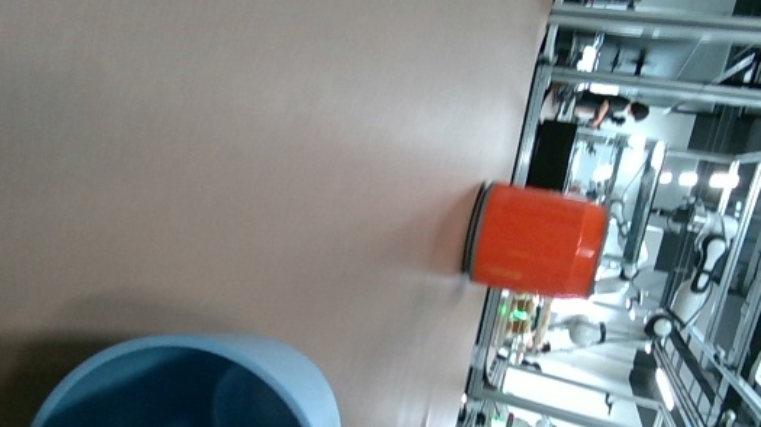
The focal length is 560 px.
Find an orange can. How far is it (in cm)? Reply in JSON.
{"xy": [537, 241], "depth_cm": 88.0}
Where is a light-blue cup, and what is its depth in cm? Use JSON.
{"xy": [192, 419], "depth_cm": 21.2}
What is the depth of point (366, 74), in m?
0.352
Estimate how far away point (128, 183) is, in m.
0.179
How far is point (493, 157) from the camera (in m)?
1.036
